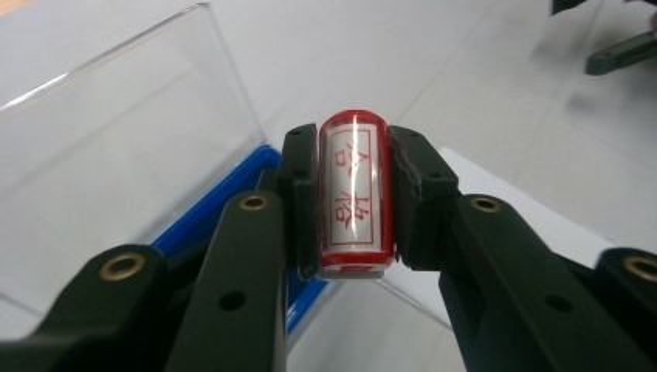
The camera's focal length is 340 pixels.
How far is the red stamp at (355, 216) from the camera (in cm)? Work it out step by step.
Real size ~ 5.1 cm
Endpoints: (355, 276), (357, 111)
Size in the image = sqrt((357 - 355)**2 + (276 - 111)**2) = 165 px
Depth = focal length * real size / size in the image = 340 * 5.1 / 165 = 10.5 cm
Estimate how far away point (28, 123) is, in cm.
21.6
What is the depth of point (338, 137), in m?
0.106
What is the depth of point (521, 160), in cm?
24.6
